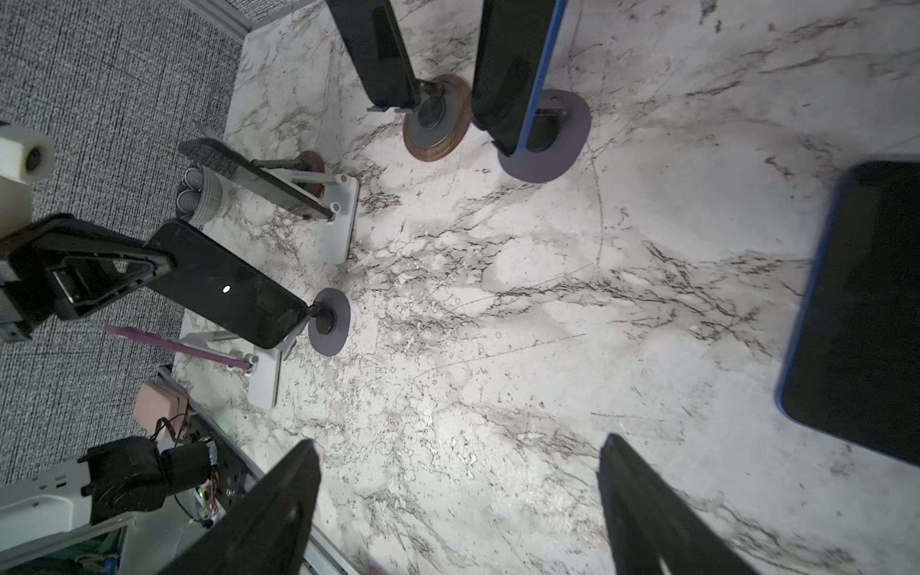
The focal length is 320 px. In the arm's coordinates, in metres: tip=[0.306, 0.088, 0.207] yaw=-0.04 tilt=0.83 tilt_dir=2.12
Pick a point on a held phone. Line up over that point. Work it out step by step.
Held phone: at (234, 289)
Where the gripper would land: (569, 384)
Error right in the image ≈ -0.290 m
Error up in the image ≈ 0.083 m
Image right, in the arm's axes = (cos(yaw), sin(yaw)) = (cos(-0.04), sin(-0.04)) = (0.999, -0.040)
Image up, in the arm's axes = (-sin(yaw), cos(yaw)) = (0.040, 0.999)
Move = error right · image right + error up · image up = -0.290 · (0.999, -0.040) + 0.083 · (0.040, 0.999) = (-0.286, 0.095) m
New position = tip + move = (0.306, 0.088) + (-0.286, 0.095) = (0.020, 0.183) m
Length of the move = √((-0.286)² + 0.095²) = 0.301 m
Lined up already (within 0.02 m)? 0.301 ≥ 0.02, so no
